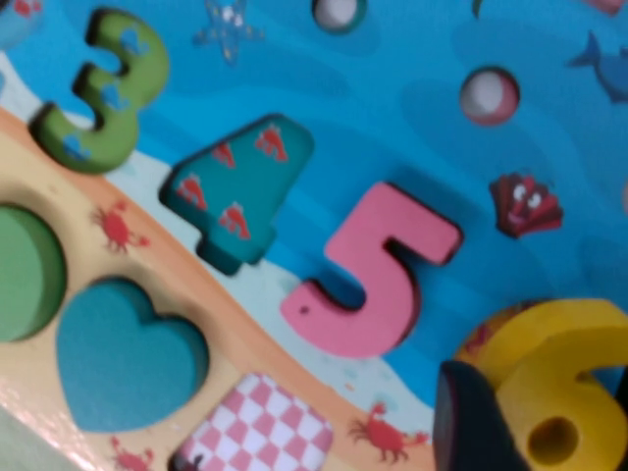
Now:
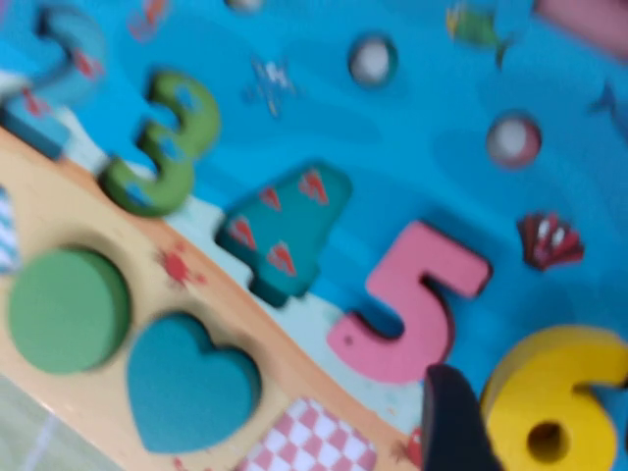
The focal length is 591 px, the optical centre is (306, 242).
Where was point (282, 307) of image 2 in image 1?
[234, 274]
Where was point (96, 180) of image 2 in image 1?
[30, 130]
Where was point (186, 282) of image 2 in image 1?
[128, 244]
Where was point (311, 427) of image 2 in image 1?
[263, 404]
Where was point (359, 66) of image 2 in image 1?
[325, 9]
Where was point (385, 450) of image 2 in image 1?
[342, 429]
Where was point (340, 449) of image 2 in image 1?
[295, 428]
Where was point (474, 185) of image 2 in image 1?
[445, 144]
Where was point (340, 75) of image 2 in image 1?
[303, 18]
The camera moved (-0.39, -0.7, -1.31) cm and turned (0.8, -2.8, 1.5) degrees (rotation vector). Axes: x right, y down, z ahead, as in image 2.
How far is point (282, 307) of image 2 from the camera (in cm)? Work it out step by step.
Match in image 1: (234, 274)
Lens distortion: small
With the camera's turn undone = (234, 274) rotated by (-0.8, 2.8, -1.5) degrees = (264, 284)
Disparity in y = 284 - 307 = -23 px
Pixels from centre = 284 - 242 = 42 px
Depth = (focal length × move down - pixels from centre × move ahead) / disparity = (591 × (-0.7) - 42 × (-1.31)) / (-23) = (-413.7 - (-55.02)) / (-23) = -358.68 / (-23) = 15.6 cm
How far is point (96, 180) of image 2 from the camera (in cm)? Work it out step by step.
Match in image 1: (30, 130)
Lens distortion: small
With the camera's turn undone = (30, 130) rotated by (-0.8, 2.8, -1.5) degrees = (62, 148)
Disparity in x = 62 - 96 = -34 px
Pixels from centre = 62 - 306 = -244 px
Depth = (focal length × move right - pixels from centre × move ahead) / disparity = (591 × (-0.39) - (-244) × (-1.31)) / (-34) = (-230.49 - 319.64) / (-34) = -550.13 / (-34) = 16.2 cm
